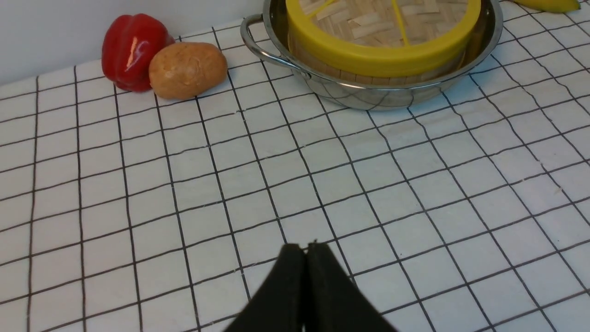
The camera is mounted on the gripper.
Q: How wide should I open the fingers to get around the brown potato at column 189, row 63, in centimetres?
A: The span of the brown potato at column 189, row 63 from edge to edge is 8.7 cm.
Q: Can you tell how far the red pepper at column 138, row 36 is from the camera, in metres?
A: Along the camera's viewing axis, the red pepper at column 138, row 36 is 0.480 m out.
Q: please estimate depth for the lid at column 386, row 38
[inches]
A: From the viewpoint of this photo, the lid at column 386, row 38 is 16.7 in away.
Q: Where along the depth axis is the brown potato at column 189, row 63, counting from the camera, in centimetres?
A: From the viewpoint of this photo, the brown potato at column 189, row 63 is 46.9 cm away.
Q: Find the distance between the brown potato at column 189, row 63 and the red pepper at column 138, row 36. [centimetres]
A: Between the brown potato at column 189, row 63 and the red pepper at column 138, row 36, the distance is 7.1 cm.
